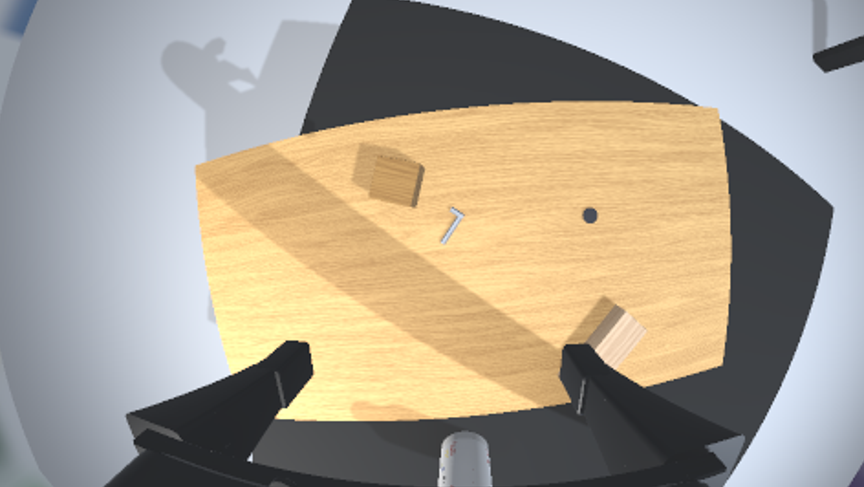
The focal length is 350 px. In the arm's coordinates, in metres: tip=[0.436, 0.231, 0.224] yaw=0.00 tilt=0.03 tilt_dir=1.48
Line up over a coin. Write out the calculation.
Coin: at (590, 215)
Going straight down, the gripper lands at: (453, 257)
Offset right in the image ≈ 0.151 m
Offset up in the image ≈ 0.046 m
Image right, in the arm's axes = (cos(yaw), sin(yaw)) = (cos(0.00), sin(0.00)) = (1.000, 0.000)
Image up, in the arm's axes = (-sin(yaw), cos(yaw)) = (0.000, 1.000)
Move = offset right × image right + offset up × image up = 0.151 × (1.000, 0.000) + 0.046 × (0.000, 1.000) = (0.151, 0.046) m
Target = tip + move = (0.436, 0.231) + (0.151, 0.046) = (0.587, 0.277) m
Length of the move = √(0.151² + 0.046²) = 0.158 m
Lined up to begin with (within 0.02 m)? 0.158 ≥ 0.02, so no
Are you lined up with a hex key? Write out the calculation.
Hex key: at (453, 226)
Going straight down, the gripper lands at: (453, 257)
Offset right in the image ≈ 0.000 m
Offset up in the image ≈ 0.033 m
Image right, in the arm's axes = (cos(yaw), sin(yaw)) = (cos(0.00), sin(0.00)) = (1.000, 0.000)
Image up, in the arm's axes = (-sin(yaw), cos(yaw)) = (0.000, 1.000)
Move = offset right × image right + offset up × image up = 0.000 × (1.000, 0.000) + 0.033 × (0.000, 1.000) = (0.000, 0.033) m
Target = tip + move = (0.436, 0.231) + (0.000, 0.033) = (0.436, 0.264) m
Length of the move = √(0.000² + 0.033²) = 0.033 m
Lined up (within 0.02 m)? 0.033 ≥ 0.02, so no
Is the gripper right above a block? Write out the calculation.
Block: at (396, 182)
Going straight down, the gripper lands at: (453, 257)
Offset right in the image ≈ -0.052 m
Offset up in the image ≈ 0.078 m
Image right, in the arm's axes = (cos(yaw), sin(yaw)) = (cos(0.00), sin(0.00)) = (1.000, 0.000)
Image up, in the arm's axes = (-sin(yaw), cos(yaw)) = (0.000, 1.000)
Move = offset right × image right + offset up × image up = -0.052 × (1.000, 0.000) + 0.078 × (0.000, 1.000) = (-0.052, 0.078) m
Target = tip + move = (0.436, 0.231) + (-0.052, 0.078) = (0.384, 0.309) m
Length of the move = √((-0.052)² + 0.078²) = 0.094 m
Lined up (within 0.02 m)? 0.094 ≥ 0.02, so no
